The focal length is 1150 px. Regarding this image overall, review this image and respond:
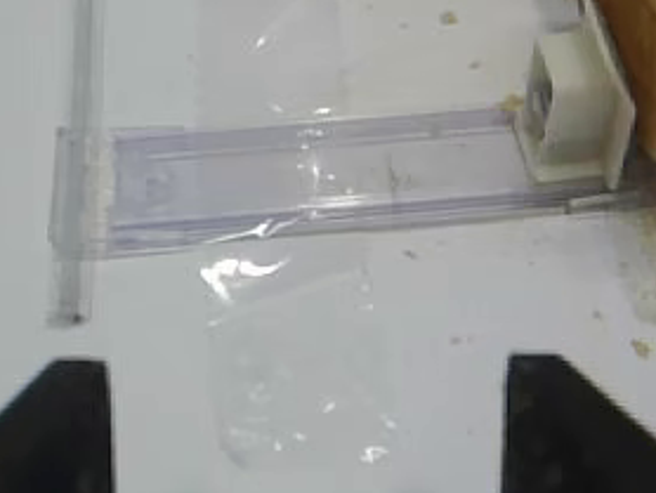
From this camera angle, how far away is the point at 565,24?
0.395 metres

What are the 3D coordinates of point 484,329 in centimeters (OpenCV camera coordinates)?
(4.5, 2.4, 33.6)

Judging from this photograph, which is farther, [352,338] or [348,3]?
[348,3]

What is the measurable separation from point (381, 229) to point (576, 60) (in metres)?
0.078

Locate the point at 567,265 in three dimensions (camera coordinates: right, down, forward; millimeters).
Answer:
(71, 5, 346)

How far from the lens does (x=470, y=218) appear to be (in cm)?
35.6

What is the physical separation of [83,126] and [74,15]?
0.162 feet

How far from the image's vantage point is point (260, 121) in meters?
0.379

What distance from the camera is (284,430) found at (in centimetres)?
32.6

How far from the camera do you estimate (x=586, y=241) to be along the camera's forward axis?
0.349 m

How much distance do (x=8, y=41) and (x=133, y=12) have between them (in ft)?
0.146

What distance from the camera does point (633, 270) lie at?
0.343 metres

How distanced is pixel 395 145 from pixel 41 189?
0.114m

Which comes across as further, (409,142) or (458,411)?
(409,142)

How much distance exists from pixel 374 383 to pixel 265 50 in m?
0.127

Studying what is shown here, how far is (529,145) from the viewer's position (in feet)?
1.165

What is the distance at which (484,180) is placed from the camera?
0.362m

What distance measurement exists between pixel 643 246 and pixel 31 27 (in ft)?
0.717

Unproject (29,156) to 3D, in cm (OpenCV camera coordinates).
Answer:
(-9.7, -2.9, 37.3)

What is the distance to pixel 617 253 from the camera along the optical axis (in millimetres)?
346

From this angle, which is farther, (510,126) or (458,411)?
(510,126)
